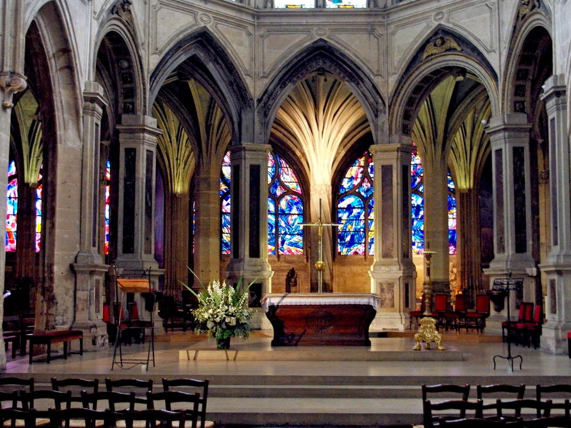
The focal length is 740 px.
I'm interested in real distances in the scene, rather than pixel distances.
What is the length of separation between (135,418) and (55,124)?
8292 mm

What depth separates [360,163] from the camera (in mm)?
25975

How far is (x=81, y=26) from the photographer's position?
12.5 metres

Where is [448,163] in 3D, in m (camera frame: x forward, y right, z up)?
(25.32, 5.62, 1.73)

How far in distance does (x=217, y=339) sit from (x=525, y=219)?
24.8 feet

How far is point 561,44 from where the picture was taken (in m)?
12.2

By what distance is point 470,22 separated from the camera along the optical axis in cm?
1645

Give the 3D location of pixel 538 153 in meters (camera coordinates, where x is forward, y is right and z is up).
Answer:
(20.26, 6.98, 1.68)

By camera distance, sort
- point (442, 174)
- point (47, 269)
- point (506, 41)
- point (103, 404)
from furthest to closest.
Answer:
1. point (442, 174)
2. point (506, 41)
3. point (47, 269)
4. point (103, 404)

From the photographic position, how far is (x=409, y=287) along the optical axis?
689 inches

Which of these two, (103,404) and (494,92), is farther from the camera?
(494,92)

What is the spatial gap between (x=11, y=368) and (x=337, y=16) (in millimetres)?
11544

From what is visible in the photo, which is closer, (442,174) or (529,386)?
(529,386)

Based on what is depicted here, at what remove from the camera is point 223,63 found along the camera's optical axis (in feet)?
58.3

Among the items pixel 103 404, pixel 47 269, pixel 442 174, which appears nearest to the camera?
pixel 103 404

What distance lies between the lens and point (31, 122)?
73.0 feet

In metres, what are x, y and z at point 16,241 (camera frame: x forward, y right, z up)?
(22.53, -8.17, -0.85)

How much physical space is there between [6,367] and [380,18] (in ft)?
39.3

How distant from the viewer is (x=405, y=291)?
17408 millimetres

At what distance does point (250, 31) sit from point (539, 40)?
686 cm

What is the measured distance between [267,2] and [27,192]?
383 inches

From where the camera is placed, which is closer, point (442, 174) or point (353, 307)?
point (353, 307)

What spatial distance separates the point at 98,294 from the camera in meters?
12.8
